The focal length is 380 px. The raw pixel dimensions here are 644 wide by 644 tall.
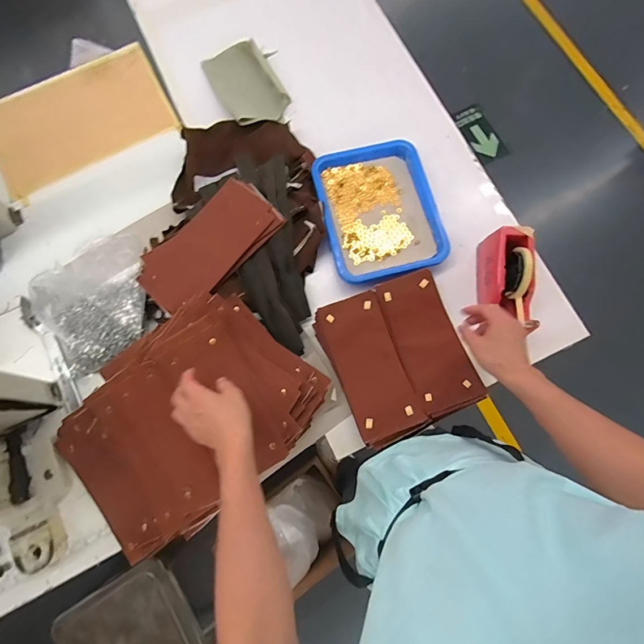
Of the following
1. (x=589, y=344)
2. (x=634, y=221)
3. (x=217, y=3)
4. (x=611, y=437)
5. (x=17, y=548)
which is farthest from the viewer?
(x=589, y=344)

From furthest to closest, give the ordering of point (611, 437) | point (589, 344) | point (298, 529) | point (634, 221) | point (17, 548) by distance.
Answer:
1. point (589, 344)
2. point (634, 221)
3. point (298, 529)
4. point (17, 548)
5. point (611, 437)

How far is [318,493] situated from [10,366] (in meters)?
0.871

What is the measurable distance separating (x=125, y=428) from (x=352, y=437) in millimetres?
386

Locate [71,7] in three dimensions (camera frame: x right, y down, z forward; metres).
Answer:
(-1.177, -1.476, 1.761)

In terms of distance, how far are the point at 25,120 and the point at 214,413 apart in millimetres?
802

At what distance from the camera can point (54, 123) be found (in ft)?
2.704

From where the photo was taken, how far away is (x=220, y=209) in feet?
2.299

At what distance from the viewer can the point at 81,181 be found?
0.809 m

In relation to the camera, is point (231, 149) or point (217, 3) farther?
point (217, 3)

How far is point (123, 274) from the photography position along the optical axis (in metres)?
0.692

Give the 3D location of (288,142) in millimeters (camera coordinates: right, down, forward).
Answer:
(-68, -367, 769)

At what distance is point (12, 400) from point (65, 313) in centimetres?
16.9

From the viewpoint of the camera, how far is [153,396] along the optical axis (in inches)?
24.66

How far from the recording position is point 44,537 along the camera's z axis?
64.7cm

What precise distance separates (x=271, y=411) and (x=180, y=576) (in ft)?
1.984

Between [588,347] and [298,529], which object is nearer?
[298,529]

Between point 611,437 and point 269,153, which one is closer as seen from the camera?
point 611,437

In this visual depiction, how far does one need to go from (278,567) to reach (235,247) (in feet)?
1.652

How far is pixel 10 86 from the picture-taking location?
1.682m

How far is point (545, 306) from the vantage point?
732 mm

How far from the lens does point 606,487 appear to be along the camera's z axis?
0.431 m

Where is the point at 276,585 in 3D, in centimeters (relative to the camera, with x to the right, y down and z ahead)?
(-4.9, 28.6, 40.7)
